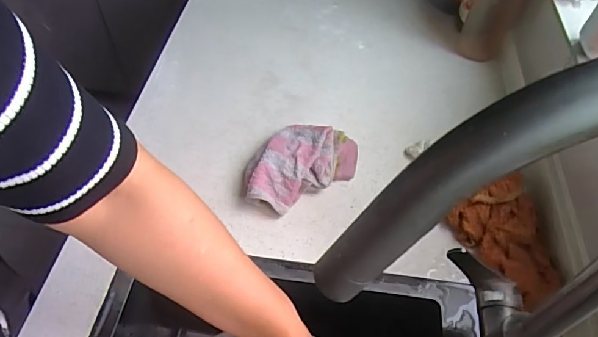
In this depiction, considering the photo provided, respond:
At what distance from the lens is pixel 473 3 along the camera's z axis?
754mm

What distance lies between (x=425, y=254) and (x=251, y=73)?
41.0 centimetres

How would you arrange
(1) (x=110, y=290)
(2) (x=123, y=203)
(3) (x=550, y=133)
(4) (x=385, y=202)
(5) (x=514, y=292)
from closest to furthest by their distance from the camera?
(3) (x=550, y=133)
(4) (x=385, y=202)
(2) (x=123, y=203)
(5) (x=514, y=292)
(1) (x=110, y=290)

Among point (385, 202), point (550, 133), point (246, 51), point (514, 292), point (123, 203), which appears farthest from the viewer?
point (246, 51)

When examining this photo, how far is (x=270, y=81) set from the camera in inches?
28.53

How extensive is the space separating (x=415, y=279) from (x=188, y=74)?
485mm

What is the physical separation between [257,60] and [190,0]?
0.23m

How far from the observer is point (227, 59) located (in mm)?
783

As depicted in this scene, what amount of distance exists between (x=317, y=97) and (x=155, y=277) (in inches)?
16.37

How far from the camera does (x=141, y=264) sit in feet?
1.18

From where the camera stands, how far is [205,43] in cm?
82.1

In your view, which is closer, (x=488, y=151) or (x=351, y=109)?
(x=488, y=151)

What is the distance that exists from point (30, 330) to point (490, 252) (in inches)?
20.59

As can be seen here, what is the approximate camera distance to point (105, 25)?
4.462 ft

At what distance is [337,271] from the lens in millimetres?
183

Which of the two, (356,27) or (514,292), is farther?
(356,27)

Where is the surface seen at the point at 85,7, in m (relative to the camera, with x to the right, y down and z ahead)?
(-0.655, -0.494, 1.341)

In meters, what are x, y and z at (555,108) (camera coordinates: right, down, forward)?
(0.076, -0.018, 0.130)

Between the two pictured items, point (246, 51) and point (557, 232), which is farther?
point (246, 51)

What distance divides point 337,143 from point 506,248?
251mm

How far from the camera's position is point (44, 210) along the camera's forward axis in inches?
12.07

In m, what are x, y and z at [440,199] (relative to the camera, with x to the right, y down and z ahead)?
(0.047, 0.010, 0.145)

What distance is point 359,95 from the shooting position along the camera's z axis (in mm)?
722
